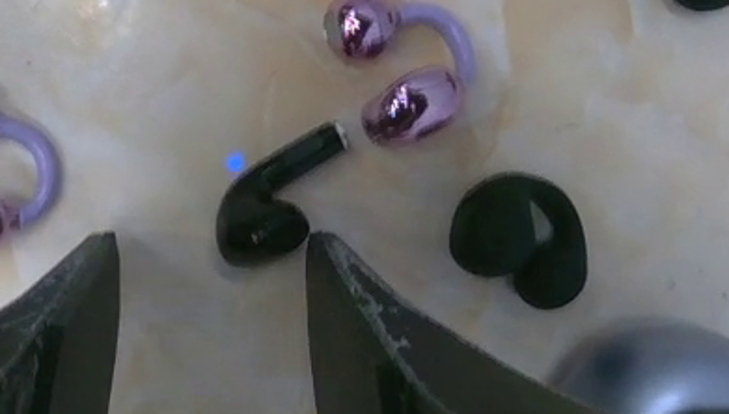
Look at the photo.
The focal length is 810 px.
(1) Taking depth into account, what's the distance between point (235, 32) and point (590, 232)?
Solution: 7.9cm
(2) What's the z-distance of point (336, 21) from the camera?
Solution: 14.1cm
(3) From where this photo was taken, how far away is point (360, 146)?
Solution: 15.4cm
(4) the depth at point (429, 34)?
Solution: 15.3cm
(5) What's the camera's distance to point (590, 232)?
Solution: 16.6cm
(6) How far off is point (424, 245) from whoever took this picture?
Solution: 15.9cm
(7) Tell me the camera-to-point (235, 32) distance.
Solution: 14.6cm
